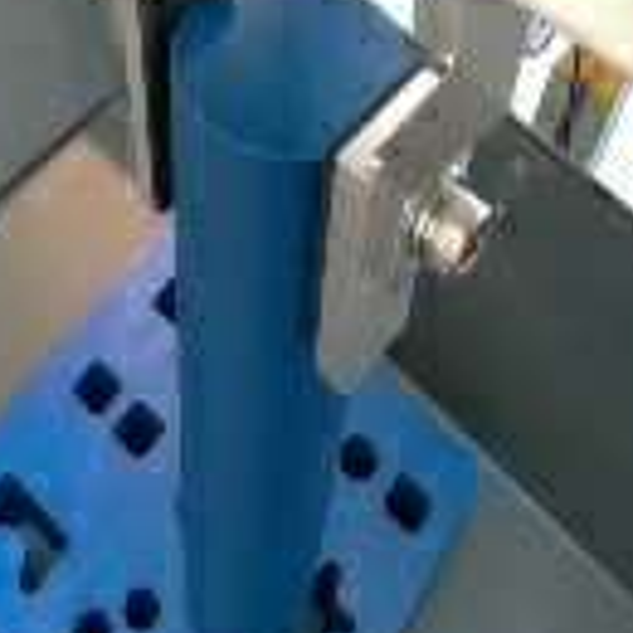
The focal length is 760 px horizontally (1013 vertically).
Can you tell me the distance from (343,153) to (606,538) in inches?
16.02

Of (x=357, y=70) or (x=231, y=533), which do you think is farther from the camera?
(x=231, y=533)

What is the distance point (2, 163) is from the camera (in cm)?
54.2

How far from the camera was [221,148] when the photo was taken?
0.381 feet

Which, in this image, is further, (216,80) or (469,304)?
(469,304)

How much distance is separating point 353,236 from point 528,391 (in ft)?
1.223

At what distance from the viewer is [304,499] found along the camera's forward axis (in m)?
0.172

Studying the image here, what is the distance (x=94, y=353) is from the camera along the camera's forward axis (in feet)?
1.440

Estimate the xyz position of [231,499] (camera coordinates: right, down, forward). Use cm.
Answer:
(-1.9, 3.1, 16.8)

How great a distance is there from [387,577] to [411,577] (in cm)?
1.3

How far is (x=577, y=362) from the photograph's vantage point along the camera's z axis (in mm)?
441

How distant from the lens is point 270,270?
0.422 ft

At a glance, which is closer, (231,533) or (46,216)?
(231,533)

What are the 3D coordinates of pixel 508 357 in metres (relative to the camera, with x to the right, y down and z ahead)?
(0.113, 0.019, 0.467)

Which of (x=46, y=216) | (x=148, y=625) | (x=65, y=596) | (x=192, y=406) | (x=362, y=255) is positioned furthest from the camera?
(x=46, y=216)

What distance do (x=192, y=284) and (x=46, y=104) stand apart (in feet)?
1.556

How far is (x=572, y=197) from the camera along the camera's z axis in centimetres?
41.3

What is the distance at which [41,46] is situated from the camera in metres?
0.561

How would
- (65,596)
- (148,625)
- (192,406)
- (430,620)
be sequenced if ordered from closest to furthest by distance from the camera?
(192,406)
(65,596)
(148,625)
(430,620)

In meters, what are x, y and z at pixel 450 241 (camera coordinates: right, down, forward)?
(0.018, -0.008, 0.109)

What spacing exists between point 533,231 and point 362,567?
6.50 inches

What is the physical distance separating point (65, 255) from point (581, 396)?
1.125 ft

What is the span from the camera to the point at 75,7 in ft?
1.895
